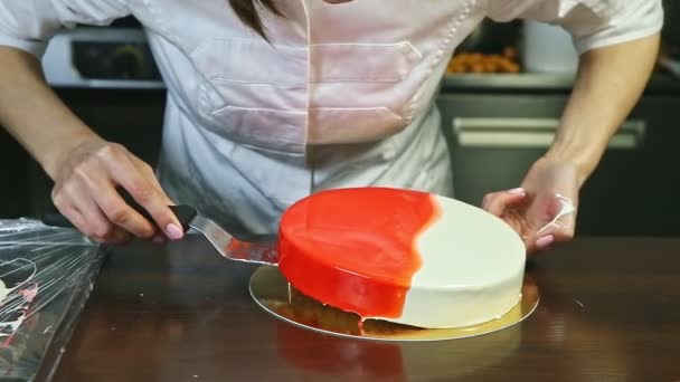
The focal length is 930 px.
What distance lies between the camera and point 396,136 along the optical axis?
0.99m

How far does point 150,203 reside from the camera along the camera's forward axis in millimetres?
761

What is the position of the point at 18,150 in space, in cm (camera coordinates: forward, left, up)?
(156, 54, 7)

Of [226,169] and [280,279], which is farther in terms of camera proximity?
[226,169]

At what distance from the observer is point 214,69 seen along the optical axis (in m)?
0.87

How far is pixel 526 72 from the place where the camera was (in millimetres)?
1606

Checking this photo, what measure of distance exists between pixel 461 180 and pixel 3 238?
0.90 meters

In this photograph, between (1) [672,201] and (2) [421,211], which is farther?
(1) [672,201]

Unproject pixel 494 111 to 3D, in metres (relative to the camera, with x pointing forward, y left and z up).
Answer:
(1.52, -0.25, 0.13)

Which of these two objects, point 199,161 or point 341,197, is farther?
point 199,161

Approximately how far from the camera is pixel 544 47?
1588 millimetres

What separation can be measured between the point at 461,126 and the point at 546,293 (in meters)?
0.80

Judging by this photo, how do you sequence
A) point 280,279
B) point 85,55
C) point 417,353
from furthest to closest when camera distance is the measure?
point 85,55
point 280,279
point 417,353

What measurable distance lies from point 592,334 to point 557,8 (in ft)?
1.25

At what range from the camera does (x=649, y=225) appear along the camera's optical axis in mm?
1606

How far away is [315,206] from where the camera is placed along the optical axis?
0.75m

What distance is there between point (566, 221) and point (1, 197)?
1.09 m

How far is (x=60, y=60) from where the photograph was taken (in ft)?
4.89

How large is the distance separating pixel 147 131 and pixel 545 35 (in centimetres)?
69

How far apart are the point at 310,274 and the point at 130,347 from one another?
139mm

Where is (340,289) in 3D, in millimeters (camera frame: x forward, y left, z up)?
(672, 0, -72)

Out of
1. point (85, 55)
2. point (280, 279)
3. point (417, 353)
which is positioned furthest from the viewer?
point (85, 55)

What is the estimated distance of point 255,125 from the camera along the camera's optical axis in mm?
908
